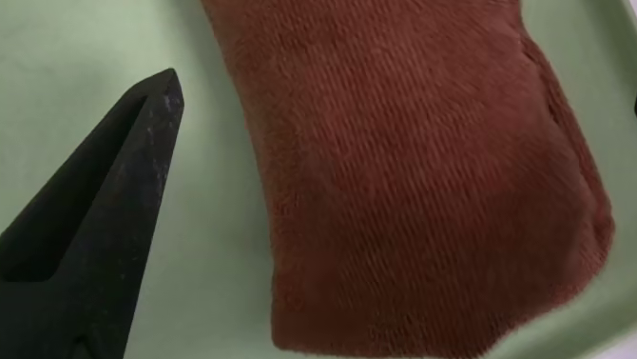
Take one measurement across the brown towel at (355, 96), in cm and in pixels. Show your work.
True size: about 7.0 cm
Edge pixels: (247, 123), (541, 52)
Size in the image = sqrt((541 - 247)^2 + (123 - 52)^2) = 302 px
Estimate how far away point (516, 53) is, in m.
0.14
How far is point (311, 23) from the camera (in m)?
0.13
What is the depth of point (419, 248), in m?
0.13
